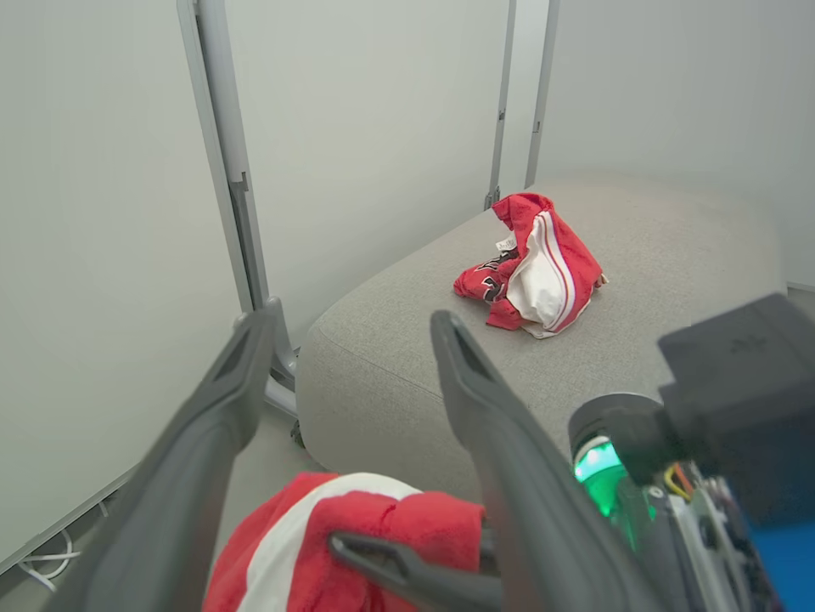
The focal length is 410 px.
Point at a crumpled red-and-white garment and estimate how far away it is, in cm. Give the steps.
Position in the image: (544, 264)
Endpoints: (489, 308), (569, 226)
Span in the image = √((569 - 489)² + (308 - 226)²) = 115 px
Real span ≈ 14.1 cm
Distance = focal length × real span / span in the image = 410 × 14.1 / 115 = 50.3 cm
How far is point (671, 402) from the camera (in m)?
0.08
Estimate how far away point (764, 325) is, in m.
0.07
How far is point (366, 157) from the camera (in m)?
0.97
